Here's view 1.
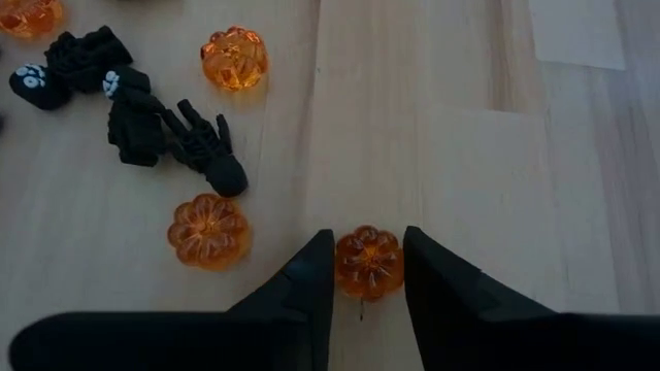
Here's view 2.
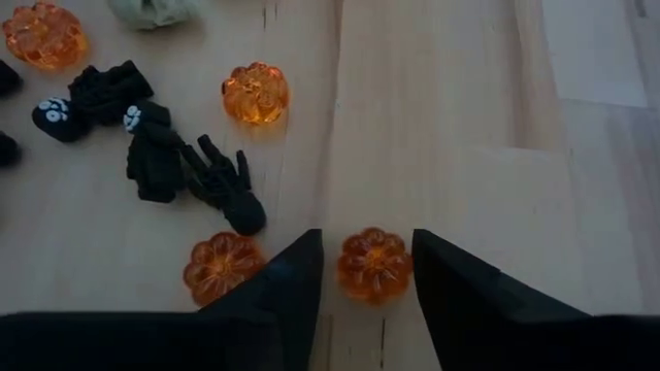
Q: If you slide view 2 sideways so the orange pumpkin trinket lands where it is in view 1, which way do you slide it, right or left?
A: left
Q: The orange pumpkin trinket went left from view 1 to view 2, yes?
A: no
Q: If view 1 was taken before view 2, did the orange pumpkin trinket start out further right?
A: no
